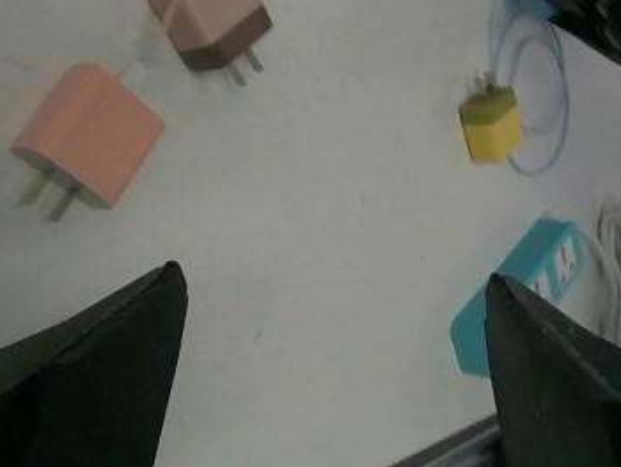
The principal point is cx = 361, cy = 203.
Camera-frame coordinates of the teal power strip (x right, y down, z forward), in inches?
5.8, 1.8, 21.7
